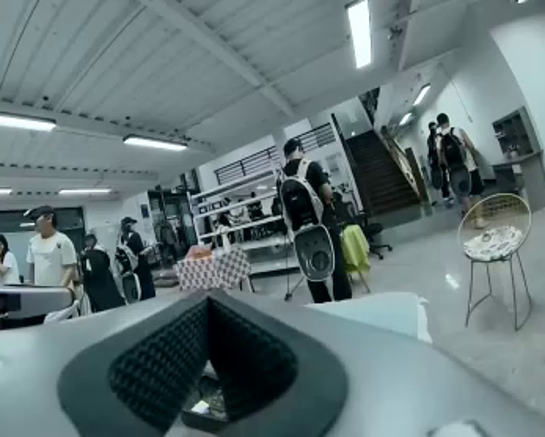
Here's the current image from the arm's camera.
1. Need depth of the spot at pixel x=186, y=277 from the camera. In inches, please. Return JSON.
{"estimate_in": 129.6}
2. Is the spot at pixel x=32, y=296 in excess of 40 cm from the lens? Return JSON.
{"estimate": false}
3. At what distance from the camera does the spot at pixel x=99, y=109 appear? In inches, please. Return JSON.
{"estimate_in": 86.5}
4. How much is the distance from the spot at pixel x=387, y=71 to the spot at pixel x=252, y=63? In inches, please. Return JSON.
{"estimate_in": 102.4}
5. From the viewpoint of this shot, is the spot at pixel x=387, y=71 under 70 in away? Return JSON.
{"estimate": false}
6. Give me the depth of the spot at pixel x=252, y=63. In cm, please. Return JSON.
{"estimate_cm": 252.5}
